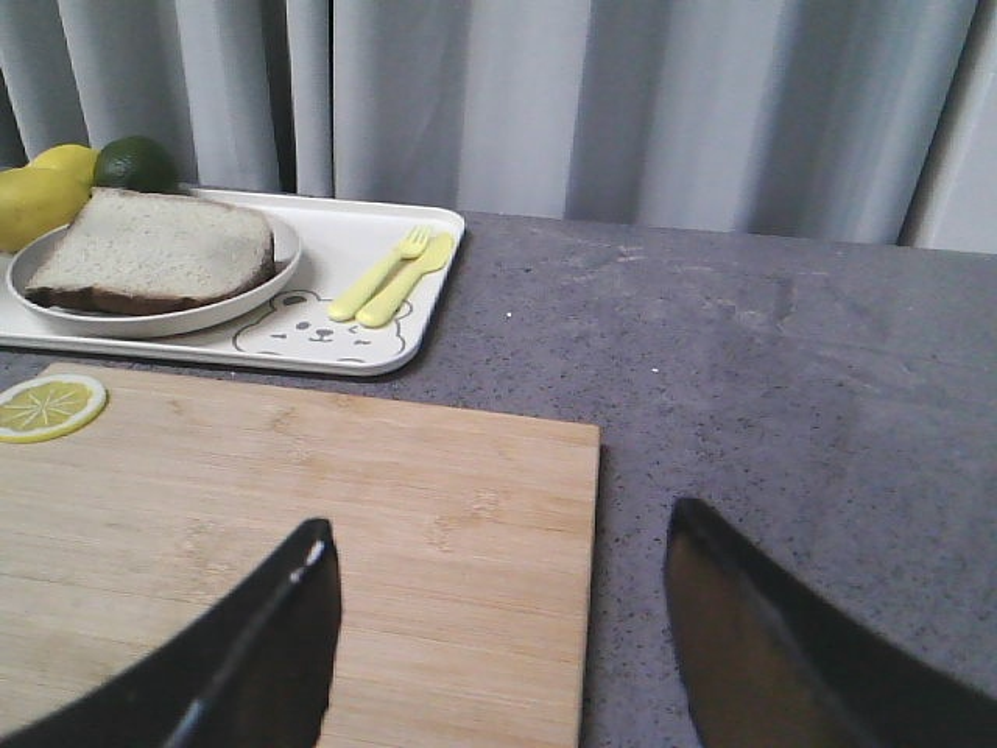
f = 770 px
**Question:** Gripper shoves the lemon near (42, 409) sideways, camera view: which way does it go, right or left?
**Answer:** Left

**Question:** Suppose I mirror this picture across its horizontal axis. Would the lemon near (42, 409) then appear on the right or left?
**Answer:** Left

